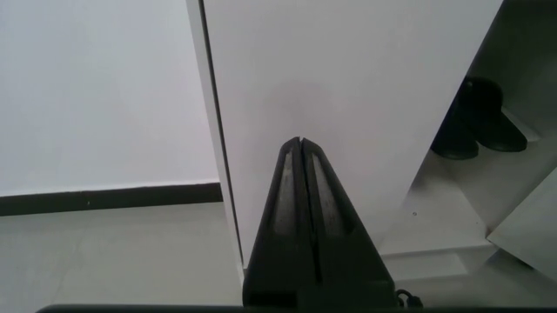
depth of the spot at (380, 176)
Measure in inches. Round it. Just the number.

14

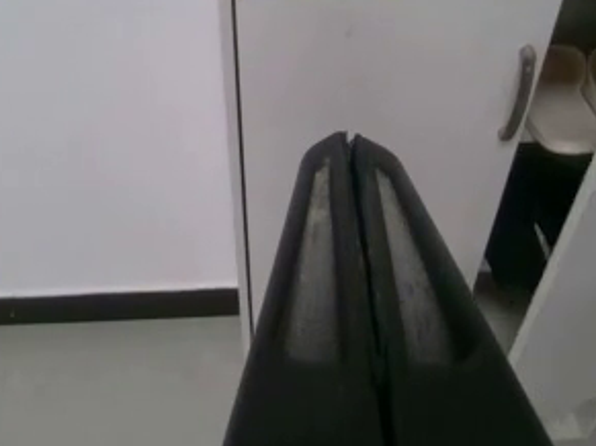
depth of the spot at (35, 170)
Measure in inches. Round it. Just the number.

38

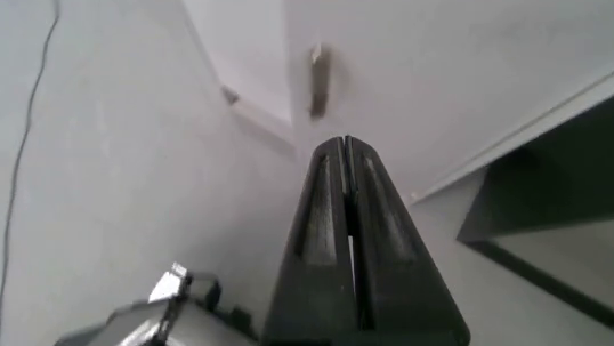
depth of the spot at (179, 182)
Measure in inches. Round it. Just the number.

41

